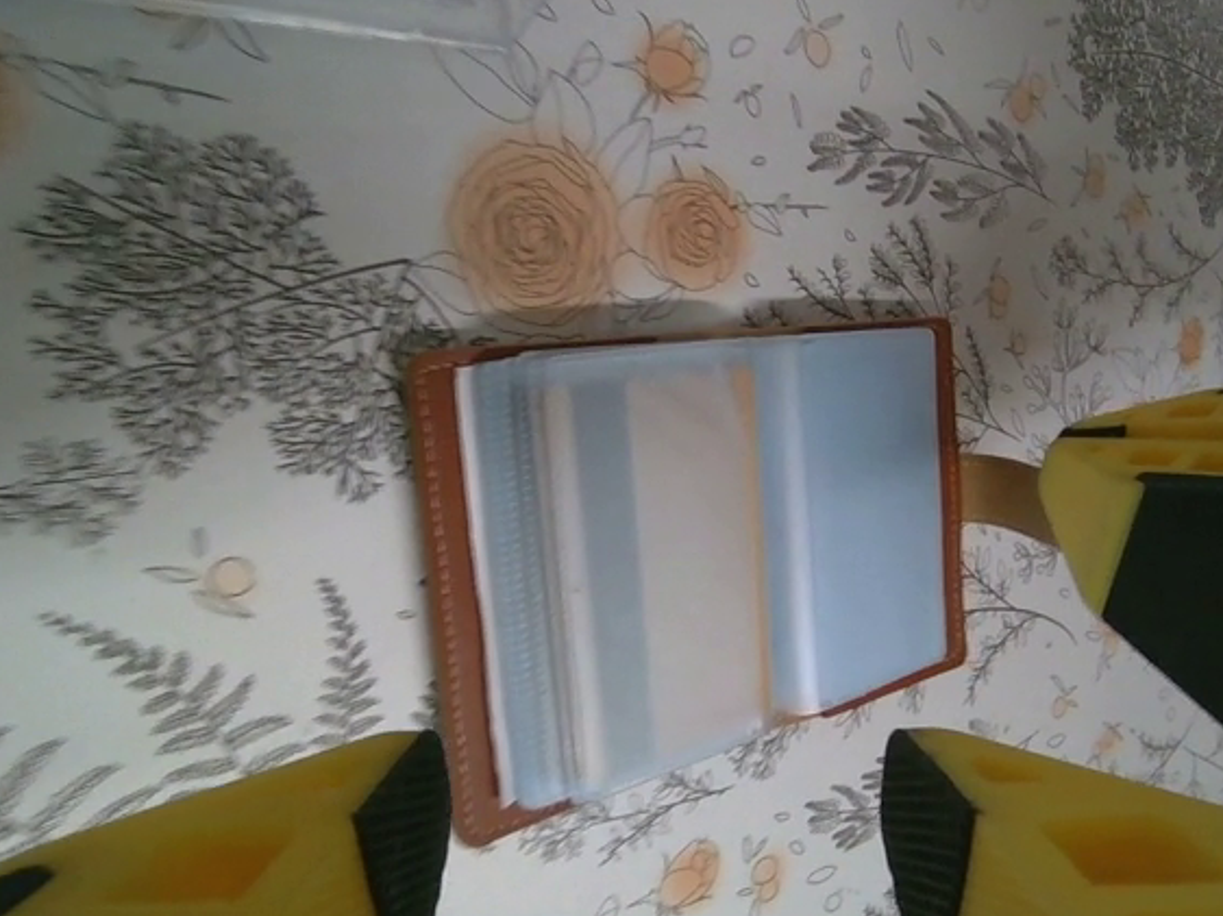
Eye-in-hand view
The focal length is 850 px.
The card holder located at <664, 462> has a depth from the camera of 19 centimetres.
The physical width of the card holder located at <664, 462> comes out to 10 centimetres.
